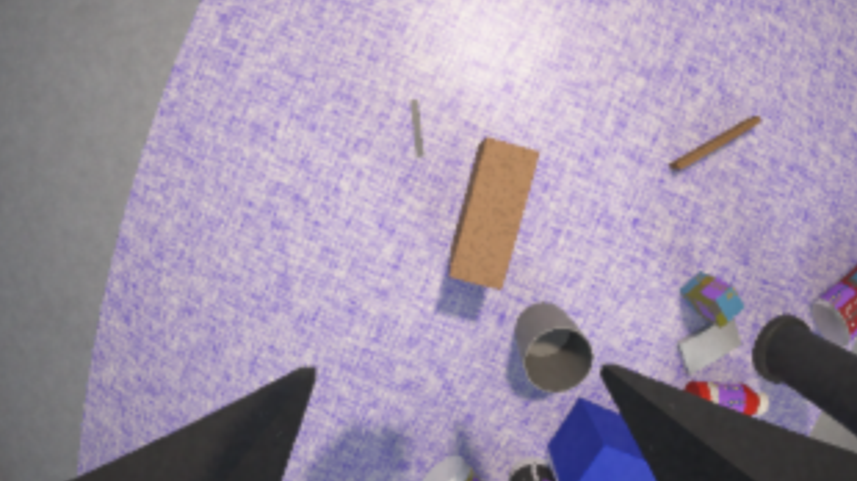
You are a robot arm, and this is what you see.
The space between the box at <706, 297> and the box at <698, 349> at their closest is 3 cm.
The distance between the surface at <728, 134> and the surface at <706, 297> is 18 cm.
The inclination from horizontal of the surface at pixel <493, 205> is 0 degrees.
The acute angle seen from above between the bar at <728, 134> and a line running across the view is 28 degrees.
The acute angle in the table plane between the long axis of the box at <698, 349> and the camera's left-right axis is 26 degrees.
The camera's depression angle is 81 degrees.
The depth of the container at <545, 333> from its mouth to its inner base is 9 cm.
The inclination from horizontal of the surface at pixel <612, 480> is 0 degrees.
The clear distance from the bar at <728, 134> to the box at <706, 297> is 12 cm.
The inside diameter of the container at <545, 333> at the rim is 6 cm.
